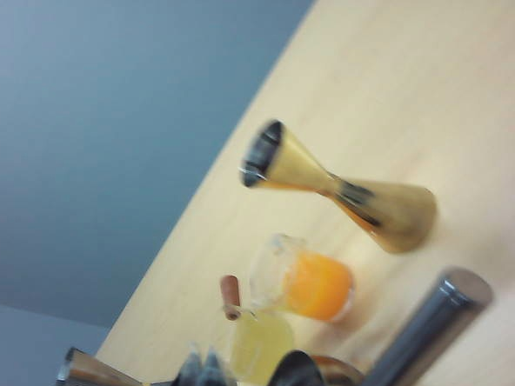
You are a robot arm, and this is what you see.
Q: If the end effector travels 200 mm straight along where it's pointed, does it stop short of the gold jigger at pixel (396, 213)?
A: No
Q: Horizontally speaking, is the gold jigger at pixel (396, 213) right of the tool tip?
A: Yes
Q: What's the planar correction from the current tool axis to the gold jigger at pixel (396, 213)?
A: 107 mm right, then 57 mm down
